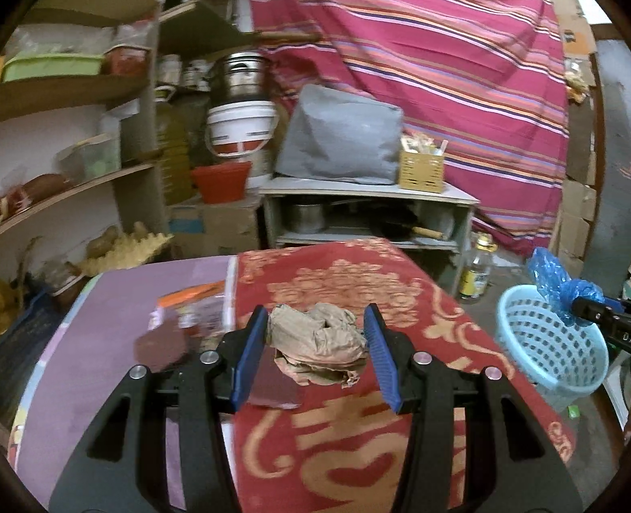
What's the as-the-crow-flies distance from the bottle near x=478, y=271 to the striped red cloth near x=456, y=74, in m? 0.961
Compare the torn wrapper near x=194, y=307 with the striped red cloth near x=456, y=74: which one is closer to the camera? torn wrapper
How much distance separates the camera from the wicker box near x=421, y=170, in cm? 74.0
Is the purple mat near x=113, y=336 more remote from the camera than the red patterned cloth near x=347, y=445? yes
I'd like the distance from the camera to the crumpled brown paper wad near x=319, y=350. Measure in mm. 100
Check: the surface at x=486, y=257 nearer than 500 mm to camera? no
